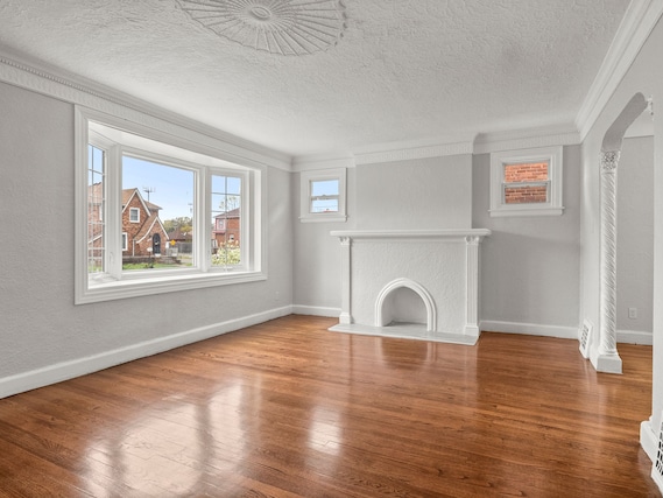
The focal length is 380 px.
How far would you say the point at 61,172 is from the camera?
10.5 ft

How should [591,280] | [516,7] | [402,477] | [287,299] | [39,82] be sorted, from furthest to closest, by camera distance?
[287,299]
[591,280]
[39,82]
[516,7]
[402,477]

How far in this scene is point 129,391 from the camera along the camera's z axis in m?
2.97

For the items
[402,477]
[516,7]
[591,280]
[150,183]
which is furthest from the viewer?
[150,183]

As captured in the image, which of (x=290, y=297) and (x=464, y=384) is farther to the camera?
(x=290, y=297)

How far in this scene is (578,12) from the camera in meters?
2.18

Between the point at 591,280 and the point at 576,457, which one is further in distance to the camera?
the point at 591,280

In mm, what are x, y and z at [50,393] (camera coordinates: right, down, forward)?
(-2106, 1086, 2936)

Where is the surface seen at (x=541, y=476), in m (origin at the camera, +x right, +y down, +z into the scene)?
(1.02, 1.11, 1.81)

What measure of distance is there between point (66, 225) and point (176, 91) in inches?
58.1

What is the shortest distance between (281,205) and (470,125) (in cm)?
298

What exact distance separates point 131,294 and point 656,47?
4.34 meters

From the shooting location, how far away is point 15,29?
251 centimetres

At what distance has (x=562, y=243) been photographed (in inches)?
175

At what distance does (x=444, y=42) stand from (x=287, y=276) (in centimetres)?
429

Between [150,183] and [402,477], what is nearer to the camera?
[402,477]

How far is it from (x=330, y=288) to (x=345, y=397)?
318 cm

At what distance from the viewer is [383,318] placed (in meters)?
5.10

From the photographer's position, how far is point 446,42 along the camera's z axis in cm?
255

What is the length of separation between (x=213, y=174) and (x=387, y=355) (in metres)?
3.31

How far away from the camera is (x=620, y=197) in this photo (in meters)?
4.29

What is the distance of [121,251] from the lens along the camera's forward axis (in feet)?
13.4

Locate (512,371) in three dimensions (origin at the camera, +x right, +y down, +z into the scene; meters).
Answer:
(1.61, 1.09, 3.32)
